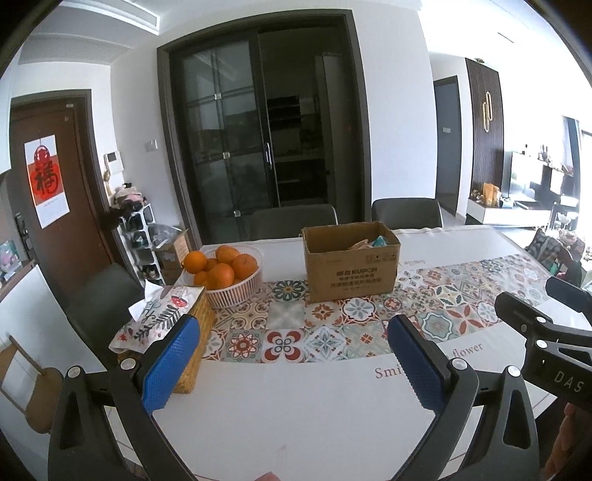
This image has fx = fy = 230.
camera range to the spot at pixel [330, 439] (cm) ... 27.8
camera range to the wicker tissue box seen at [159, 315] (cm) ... 37.4
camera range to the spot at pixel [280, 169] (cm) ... 188.2
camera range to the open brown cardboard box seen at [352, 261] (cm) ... 52.7
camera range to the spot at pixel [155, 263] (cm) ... 178.9
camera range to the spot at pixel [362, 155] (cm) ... 155.8
